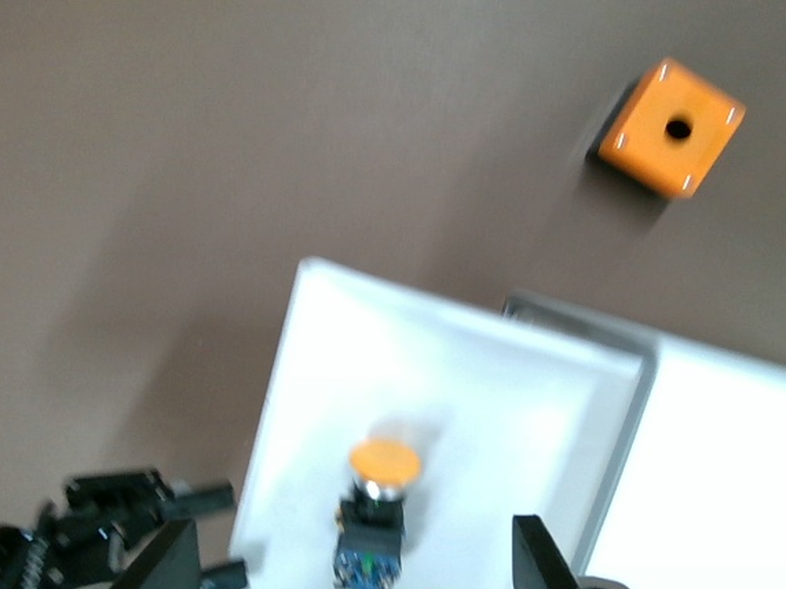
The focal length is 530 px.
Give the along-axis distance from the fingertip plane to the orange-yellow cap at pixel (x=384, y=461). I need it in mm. 133 millimetres
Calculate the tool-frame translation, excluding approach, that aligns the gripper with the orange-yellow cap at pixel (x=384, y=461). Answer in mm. right 9 millimetres / down 28 millimetres
